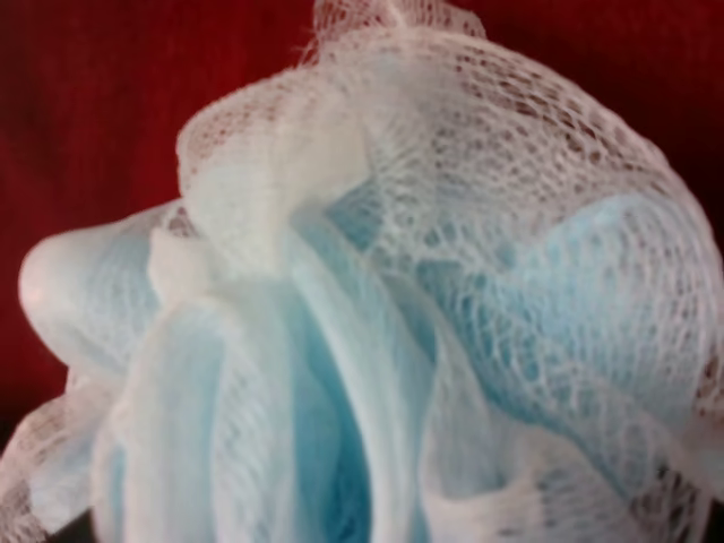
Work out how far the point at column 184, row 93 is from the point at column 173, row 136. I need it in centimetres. 0.9 cm
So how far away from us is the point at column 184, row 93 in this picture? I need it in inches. 5.5 in
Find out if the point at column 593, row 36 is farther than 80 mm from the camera Yes
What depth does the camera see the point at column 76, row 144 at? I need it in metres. 0.147 m
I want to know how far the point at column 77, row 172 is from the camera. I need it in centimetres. 14.9 cm
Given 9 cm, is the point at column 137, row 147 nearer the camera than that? No
